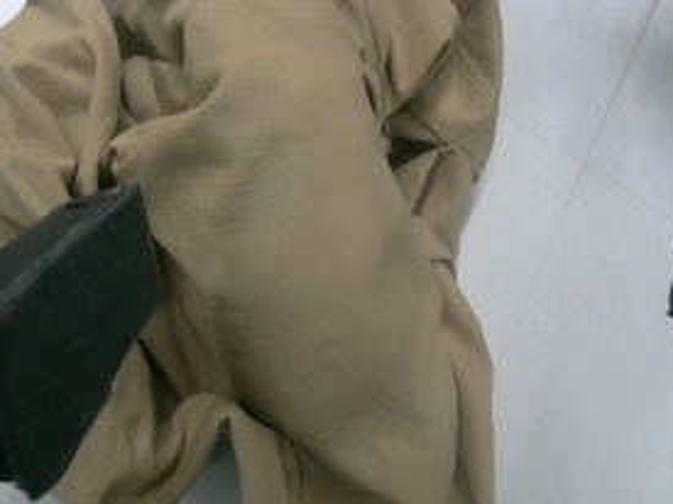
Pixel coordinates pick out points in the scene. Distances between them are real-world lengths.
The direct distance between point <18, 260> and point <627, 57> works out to 37.8 cm.
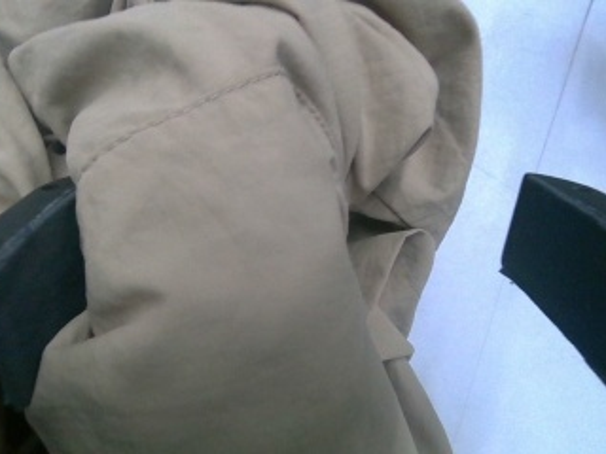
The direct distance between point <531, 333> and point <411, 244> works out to 9.6 cm.
